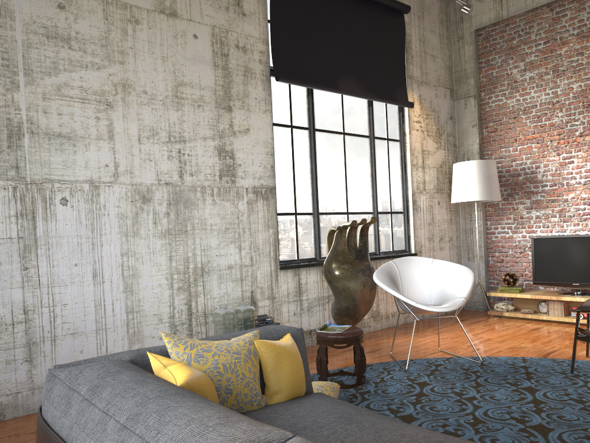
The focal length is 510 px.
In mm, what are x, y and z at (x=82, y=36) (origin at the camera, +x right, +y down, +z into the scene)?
(-1835, -1738, 4413)

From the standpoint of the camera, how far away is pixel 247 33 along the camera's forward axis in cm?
556

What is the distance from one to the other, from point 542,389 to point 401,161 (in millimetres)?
4089

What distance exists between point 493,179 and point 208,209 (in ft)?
13.7

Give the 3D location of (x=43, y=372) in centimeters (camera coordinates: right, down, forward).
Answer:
(-204, 109, 414)

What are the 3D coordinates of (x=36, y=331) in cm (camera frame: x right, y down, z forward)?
(-209, 75, 411)

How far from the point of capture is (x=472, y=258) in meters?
8.06

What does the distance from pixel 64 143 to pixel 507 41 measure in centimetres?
643

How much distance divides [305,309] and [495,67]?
4.84m

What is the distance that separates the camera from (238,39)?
5.47 m

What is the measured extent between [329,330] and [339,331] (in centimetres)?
11

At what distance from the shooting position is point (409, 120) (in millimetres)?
7388

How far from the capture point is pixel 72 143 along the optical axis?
434 cm

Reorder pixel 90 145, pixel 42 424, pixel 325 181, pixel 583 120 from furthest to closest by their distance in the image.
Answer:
pixel 583 120
pixel 325 181
pixel 90 145
pixel 42 424

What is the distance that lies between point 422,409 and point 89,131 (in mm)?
3546

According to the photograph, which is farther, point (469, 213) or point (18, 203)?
point (469, 213)

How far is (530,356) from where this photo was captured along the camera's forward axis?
510 cm

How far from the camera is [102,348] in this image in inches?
175

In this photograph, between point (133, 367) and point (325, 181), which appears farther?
point (325, 181)

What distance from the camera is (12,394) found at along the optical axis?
3.99m

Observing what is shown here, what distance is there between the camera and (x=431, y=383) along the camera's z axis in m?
4.35

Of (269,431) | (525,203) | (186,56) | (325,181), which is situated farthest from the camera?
(525,203)

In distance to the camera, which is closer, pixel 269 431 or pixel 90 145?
pixel 269 431
